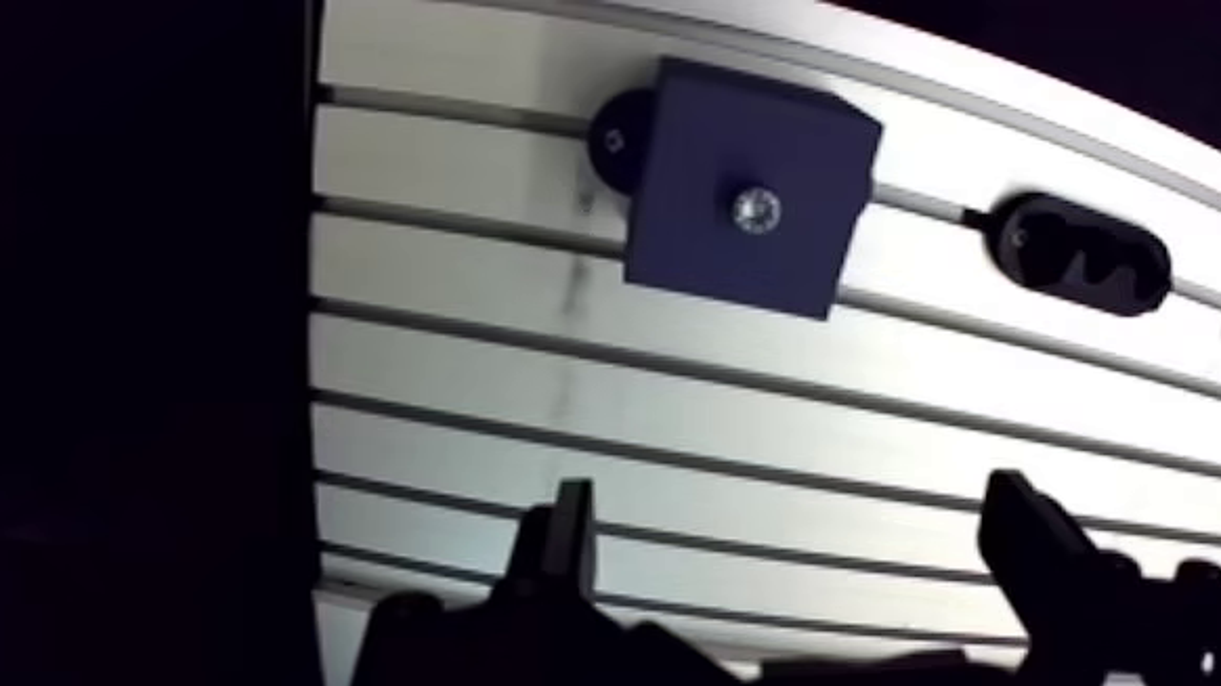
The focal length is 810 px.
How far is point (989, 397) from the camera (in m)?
0.379
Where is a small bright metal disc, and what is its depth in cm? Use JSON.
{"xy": [756, 208], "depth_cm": 25.8}
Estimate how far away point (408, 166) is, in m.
0.324
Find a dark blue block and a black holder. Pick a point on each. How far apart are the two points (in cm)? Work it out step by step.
Dark blue block: pixel (710, 129), depth ≈ 24.9 cm
Black holder: pixel (1083, 252), depth ≈ 30.8 cm
Offset across the image ≈ 17.0 cm
Depth offset = 30.8 − 24.9 = 5.9 cm
Distance = √(offset across the image² + depth offset²) = √(17.0² + 5.9²) = 18.0 cm
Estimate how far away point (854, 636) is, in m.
0.461
